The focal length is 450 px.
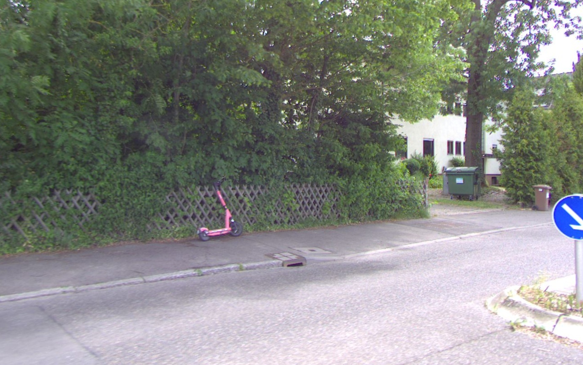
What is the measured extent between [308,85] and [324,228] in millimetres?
3416

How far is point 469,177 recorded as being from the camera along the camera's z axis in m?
20.6

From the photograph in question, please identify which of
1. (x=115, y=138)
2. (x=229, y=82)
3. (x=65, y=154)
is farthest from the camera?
(x=229, y=82)

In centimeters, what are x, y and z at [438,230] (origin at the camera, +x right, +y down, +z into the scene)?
(359, 111, 1151)

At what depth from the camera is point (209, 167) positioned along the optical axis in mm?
10605

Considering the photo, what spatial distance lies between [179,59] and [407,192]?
7.85 m

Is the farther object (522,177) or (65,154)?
(522,177)

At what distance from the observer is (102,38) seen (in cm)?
764

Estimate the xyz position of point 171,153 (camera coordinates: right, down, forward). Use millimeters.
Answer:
(-2685, -628, 9699)

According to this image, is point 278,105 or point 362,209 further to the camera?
point 362,209

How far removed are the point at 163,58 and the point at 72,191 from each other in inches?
161

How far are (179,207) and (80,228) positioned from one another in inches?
79.3

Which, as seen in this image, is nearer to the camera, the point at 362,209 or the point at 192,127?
the point at 192,127

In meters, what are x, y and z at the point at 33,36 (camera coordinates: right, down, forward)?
(-4.29, -2.32, 6.92)

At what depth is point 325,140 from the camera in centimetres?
1171

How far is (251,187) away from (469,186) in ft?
44.5

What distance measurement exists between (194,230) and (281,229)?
212 centimetres

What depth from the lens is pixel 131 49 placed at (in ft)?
26.3

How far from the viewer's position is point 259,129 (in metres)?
10.4

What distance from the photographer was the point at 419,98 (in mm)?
11035

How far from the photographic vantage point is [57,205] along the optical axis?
7604 mm

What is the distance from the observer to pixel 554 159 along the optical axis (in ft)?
64.3

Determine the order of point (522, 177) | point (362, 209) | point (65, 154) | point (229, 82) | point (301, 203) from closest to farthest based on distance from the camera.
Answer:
point (65, 154), point (229, 82), point (301, 203), point (362, 209), point (522, 177)
